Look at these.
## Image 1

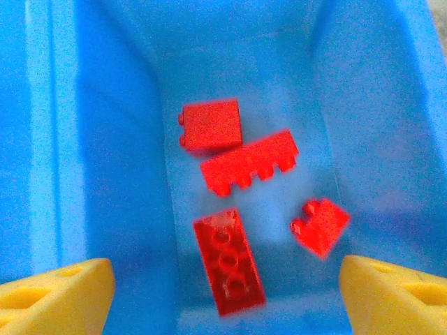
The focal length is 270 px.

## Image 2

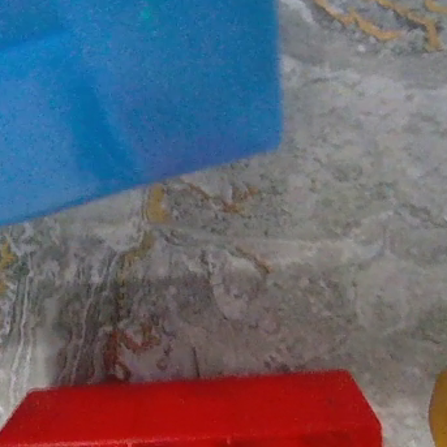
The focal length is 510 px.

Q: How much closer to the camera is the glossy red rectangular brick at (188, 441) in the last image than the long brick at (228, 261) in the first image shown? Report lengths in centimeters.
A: 9.2 centimeters
